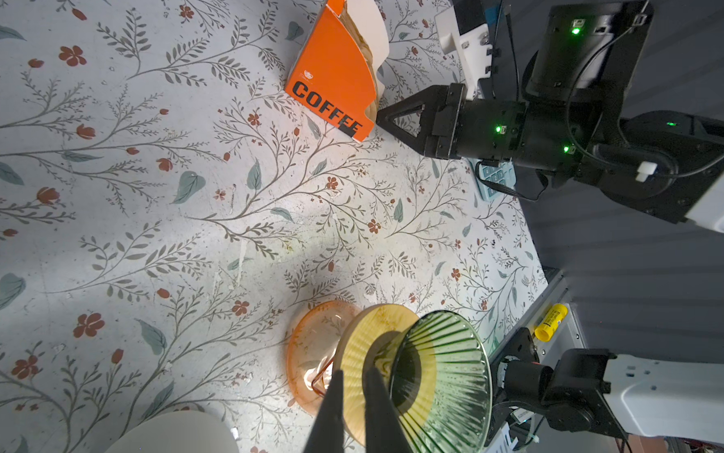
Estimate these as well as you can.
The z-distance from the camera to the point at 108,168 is 8.6 in.
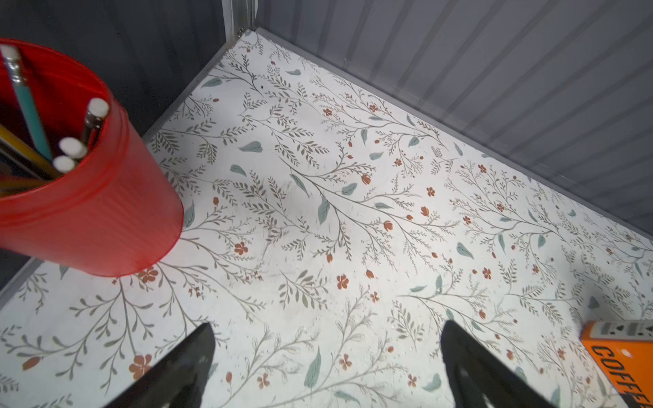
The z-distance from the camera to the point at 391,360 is 10.5 in.
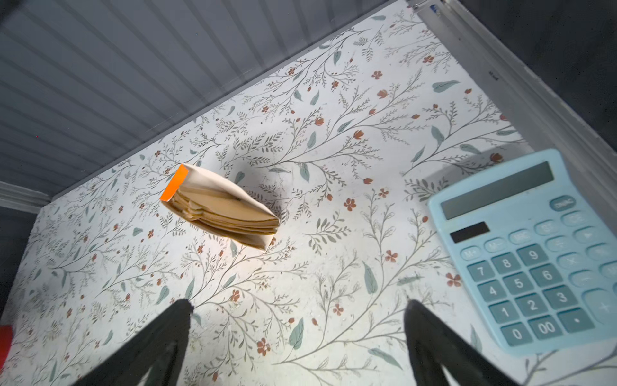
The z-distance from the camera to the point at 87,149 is 23.2 in.
